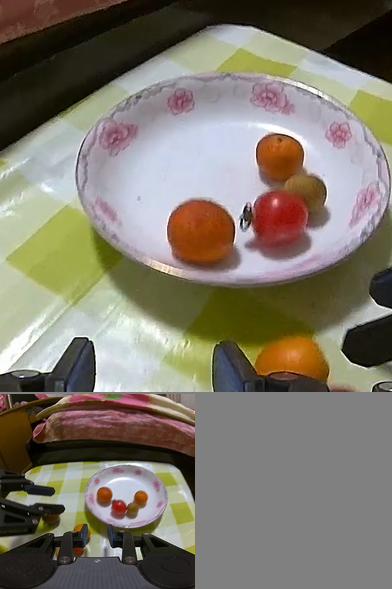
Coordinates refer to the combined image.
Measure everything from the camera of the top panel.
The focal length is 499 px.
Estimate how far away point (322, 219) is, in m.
0.27
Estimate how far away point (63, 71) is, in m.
0.35
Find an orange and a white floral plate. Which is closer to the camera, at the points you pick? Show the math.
Orange: at (291, 356), depth ≈ 20.0 cm
White floral plate: at (150, 119), depth ≈ 32.9 cm
Comparison: 20.0 < 32.9
Closer: orange
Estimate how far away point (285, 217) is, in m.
0.25
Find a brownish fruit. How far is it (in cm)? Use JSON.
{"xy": [308, 190], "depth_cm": 26.2}
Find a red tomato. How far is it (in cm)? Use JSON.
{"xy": [279, 216], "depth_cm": 24.9}
